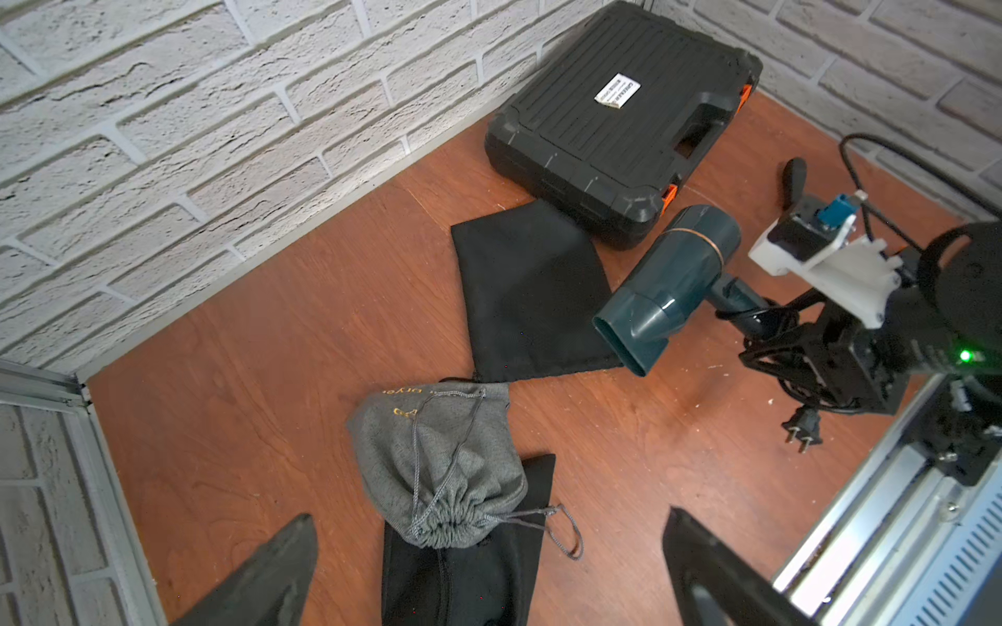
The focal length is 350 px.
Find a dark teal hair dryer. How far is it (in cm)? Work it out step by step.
Pixel: (667, 282)
Opposite edges: (639, 261), (697, 306)
Size in pixels = sqrt((697 - 639)^2 + (306 - 261)^2) = 73 px
Actual size: about 6.6 cm
Depth = focal length * actual size / size in pixels = 350 * 6.6 / 73 = 31.6 cm
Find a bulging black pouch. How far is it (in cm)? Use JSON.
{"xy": [461, 579], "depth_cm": 31.9}
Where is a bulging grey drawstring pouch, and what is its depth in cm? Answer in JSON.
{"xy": [433, 460], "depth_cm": 28.2}
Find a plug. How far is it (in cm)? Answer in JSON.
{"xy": [802, 428], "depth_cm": 32.6}
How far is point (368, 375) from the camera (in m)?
0.470
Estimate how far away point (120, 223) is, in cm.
42.2
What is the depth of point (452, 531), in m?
0.269
